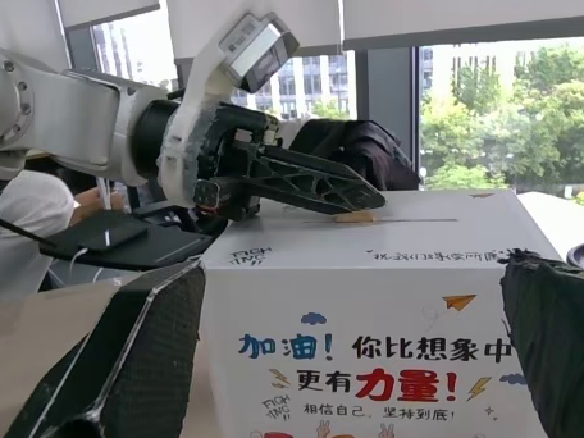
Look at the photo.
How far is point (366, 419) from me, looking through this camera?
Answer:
Measured from the camera, point (366, 419) is 235 mm away.
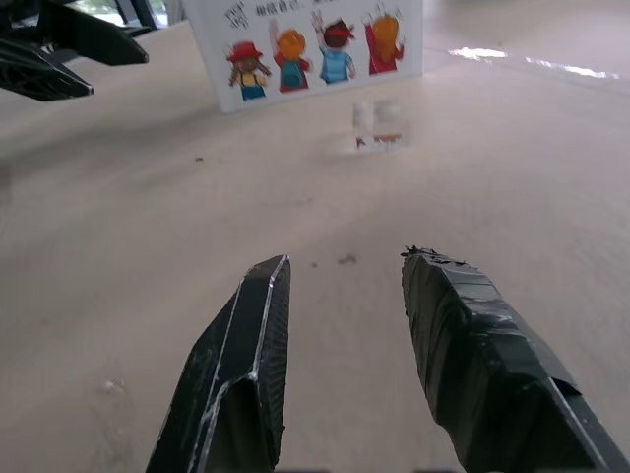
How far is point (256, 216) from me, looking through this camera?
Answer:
Measured from the camera, point (256, 216) is 208 mm away.
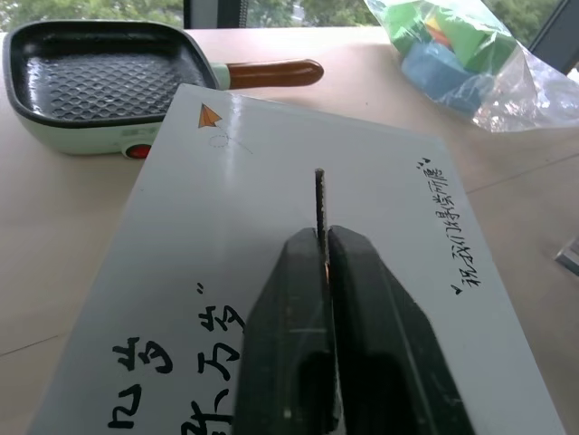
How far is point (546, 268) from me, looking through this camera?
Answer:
Measured from the camera, point (546, 268) is 334 mm away.
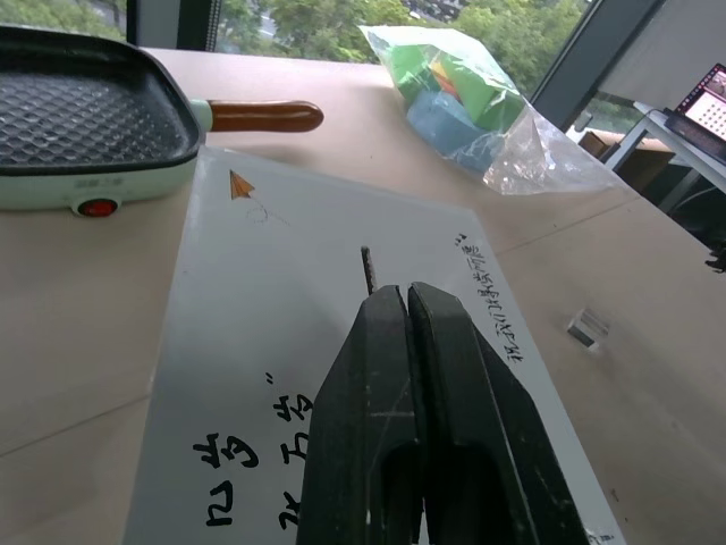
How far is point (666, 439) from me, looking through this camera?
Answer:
Measured from the camera, point (666, 439) is 366 mm away.
